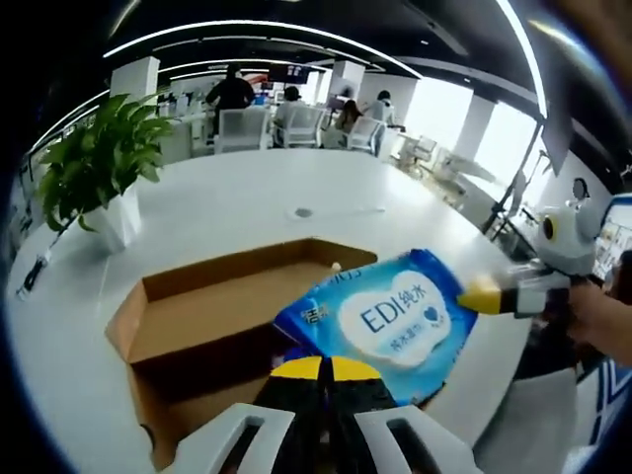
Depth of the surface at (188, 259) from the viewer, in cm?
around 33 cm
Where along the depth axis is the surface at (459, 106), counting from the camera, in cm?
around 299 cm
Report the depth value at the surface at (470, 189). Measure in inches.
around 72 in
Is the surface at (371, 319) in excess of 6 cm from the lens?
yes
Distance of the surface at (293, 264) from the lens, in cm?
around 36 cm
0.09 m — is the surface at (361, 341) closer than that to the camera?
no
